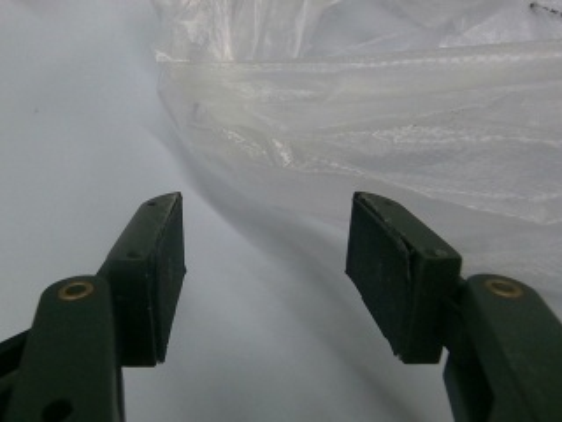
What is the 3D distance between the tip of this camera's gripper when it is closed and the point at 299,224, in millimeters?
34

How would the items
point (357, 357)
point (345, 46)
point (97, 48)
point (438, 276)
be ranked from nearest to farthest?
point (438, 276) → point (357, 357) → point (345, 46) → point (97, 48)

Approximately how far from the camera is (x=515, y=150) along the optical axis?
0.472ft

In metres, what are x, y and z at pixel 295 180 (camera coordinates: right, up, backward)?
(0.006, 0.012, -0.153)

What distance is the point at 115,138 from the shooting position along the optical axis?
0.178 m

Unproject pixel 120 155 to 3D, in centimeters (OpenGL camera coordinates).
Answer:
(-7.5, 2.6, -17.3)

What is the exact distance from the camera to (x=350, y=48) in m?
0.186

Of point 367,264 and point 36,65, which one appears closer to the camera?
point 367,264

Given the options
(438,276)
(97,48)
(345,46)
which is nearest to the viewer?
(438,276)

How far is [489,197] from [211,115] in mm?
117

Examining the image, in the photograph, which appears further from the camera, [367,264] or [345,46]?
[345,46]

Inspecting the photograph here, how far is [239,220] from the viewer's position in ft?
0.491

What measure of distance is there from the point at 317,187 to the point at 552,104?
94 millimetres

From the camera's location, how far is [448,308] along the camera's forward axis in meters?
0.071

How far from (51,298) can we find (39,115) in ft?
0.565

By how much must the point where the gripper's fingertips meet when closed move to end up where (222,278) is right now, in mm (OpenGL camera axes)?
(-20, -19, -27)

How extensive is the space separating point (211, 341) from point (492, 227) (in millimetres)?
104

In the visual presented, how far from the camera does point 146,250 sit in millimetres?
71

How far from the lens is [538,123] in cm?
15.2

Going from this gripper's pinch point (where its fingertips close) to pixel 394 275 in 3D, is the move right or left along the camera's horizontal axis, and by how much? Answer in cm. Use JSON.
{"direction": "right", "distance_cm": 2.4}

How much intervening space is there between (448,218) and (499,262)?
0.021 m

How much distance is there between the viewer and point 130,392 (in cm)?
12.5

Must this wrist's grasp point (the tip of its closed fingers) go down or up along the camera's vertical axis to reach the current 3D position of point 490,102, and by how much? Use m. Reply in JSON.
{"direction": "up", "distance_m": 0.049}

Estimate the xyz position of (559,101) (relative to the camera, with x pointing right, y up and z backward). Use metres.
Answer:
(0.105, 0.042, -0.154)

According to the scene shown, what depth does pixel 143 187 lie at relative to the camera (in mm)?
163

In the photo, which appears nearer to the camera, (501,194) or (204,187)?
(501,194)

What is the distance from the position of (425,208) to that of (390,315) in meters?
0.069
